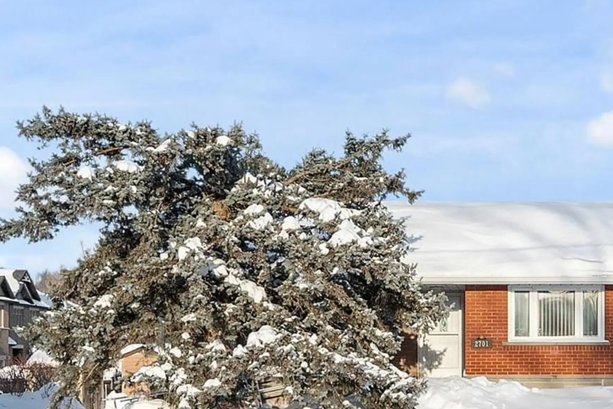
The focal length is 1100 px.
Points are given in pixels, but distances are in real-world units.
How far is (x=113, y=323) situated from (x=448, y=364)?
869 cm

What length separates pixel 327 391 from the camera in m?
16.1

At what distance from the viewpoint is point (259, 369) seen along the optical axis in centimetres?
1571

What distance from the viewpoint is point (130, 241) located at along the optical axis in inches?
726

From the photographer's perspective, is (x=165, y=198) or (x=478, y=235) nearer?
(x=165, y=198)

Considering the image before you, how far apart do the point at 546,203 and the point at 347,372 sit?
14057 millimetres

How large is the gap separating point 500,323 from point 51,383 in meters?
9.30

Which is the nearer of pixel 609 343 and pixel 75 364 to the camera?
pixel 75 364

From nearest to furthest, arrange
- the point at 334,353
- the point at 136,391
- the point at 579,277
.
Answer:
the point at 334,353 < the point at 136,391 < the point at 579,277

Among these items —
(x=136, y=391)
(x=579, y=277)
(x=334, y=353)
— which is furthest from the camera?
(x=579, y=277)

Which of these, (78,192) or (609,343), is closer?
(78,192)

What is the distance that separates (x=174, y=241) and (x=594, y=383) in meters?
10.7

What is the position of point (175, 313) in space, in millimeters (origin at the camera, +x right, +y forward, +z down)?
(-2036, 16965, 1693)

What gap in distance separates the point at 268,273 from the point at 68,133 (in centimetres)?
409

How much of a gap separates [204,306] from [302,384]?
1869mm

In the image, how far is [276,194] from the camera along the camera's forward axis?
17020 millimetres

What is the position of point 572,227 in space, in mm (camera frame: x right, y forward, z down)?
(6160, 26065, 560)

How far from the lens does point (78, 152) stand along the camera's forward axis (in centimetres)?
1783

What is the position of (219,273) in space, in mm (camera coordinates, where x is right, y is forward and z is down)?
(-1290, 16295, 1023)

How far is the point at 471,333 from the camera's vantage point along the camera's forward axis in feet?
75.9

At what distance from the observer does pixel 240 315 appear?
16.2m

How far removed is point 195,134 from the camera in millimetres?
17399

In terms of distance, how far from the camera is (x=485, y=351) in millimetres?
23083
